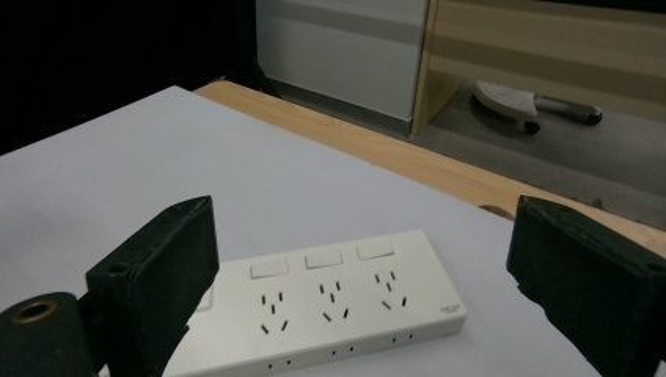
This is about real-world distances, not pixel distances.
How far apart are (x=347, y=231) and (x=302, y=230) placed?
0.148ft

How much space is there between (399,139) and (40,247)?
4.714 feet

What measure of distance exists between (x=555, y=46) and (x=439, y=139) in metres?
0.583

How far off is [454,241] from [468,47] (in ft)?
3.916

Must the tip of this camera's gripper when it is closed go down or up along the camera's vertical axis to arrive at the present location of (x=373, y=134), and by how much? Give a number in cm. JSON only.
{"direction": "up", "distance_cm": 9.0}

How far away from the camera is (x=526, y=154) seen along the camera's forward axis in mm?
1502

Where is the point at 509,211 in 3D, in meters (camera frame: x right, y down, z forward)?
(0.202, 0.025, 0.384)

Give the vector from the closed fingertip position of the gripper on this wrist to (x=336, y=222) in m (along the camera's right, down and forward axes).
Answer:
(-0.004, 0.025, 0.232)

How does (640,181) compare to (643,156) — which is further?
(643,156)

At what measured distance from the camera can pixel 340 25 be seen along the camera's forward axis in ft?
4.947

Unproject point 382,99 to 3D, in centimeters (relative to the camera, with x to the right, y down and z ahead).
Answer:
(23.8, -41.9, 159.4)

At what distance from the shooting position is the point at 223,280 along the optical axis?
0.264m

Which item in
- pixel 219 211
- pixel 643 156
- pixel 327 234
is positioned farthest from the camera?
pixel 643 156

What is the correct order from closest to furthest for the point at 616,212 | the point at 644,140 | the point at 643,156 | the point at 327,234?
the point at 327,234 < the point at 616,212 < the point at 643,156 < the point at 644,140

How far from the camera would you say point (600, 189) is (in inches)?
52.21

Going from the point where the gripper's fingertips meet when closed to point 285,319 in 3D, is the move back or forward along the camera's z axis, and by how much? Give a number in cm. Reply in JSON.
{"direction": "forward", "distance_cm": 12.8}

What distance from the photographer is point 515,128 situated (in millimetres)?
1666

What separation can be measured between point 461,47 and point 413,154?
1041mm

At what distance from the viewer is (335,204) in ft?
1.196

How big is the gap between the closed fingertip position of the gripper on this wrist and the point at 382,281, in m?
0.165

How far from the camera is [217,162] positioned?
425mm

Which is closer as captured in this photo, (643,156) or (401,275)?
(401,275)

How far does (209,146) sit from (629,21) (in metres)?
1.256

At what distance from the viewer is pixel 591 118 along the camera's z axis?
164.5 cm

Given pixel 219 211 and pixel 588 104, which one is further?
pixel 588 104

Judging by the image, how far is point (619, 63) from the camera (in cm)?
106.1

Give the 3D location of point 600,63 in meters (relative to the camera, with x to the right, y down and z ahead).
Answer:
(0.867, -0.405, 1.089)
